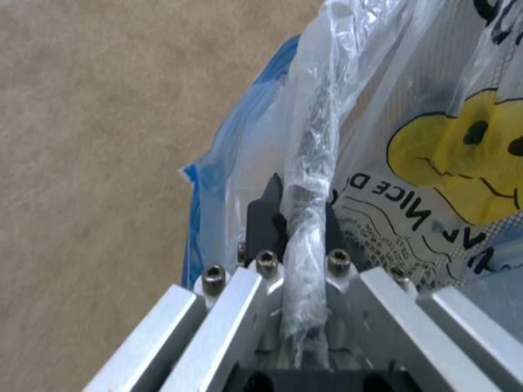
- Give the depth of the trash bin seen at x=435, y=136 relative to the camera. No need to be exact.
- 0.18 meters.
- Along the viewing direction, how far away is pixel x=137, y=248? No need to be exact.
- 0.46 meters.
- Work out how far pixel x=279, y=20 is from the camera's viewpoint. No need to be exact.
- 0.83 meters.
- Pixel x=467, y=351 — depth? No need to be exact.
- 0.07 meters.
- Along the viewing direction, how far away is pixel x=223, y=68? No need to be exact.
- 0.68 meters.
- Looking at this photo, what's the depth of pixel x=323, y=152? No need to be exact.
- 0.12 meters.
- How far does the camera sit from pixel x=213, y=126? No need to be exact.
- 0.60 meters.
